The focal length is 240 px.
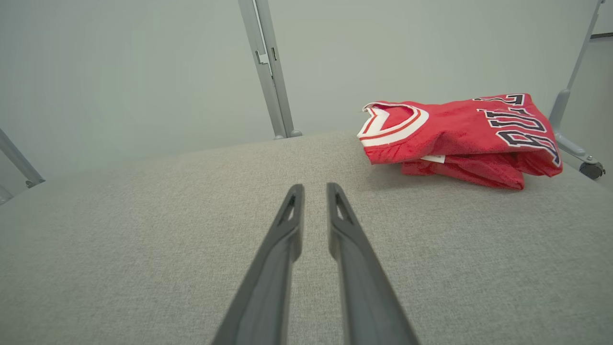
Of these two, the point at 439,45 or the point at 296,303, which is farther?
the point at 439,45

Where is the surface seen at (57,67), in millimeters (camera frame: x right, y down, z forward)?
(-740, -308, 663)

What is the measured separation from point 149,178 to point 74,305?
0.228 m

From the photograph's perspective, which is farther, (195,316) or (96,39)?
(96,39)

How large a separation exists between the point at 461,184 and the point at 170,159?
1.630 ft

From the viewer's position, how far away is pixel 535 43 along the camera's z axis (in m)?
0.653

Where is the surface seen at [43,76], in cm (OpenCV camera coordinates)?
(-80.1, -28.8, 67.5)

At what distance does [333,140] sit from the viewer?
418 mm

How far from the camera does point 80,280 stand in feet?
0.794

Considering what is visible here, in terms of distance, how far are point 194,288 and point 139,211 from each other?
0.579ft

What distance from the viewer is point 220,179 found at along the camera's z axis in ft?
1.165

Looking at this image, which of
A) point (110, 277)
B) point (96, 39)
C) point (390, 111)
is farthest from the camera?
point (96, 39)

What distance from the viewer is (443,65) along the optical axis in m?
0.690

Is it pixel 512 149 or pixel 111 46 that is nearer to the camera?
pixel 512 149

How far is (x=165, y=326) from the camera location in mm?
191

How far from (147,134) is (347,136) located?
71.1 centimetres

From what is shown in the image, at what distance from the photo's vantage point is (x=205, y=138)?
79.7 cm

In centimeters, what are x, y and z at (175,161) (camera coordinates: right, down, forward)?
(-25.4, -1.9, 45.6)

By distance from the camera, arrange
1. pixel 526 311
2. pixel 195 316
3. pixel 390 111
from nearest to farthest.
pixel 526 311
pixel 195 316
pixel 390 111

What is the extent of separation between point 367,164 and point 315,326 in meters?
0.215

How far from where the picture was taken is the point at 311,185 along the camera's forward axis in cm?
30.6

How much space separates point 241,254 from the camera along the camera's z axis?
9.23 inches

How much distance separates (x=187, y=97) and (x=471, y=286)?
800 mm
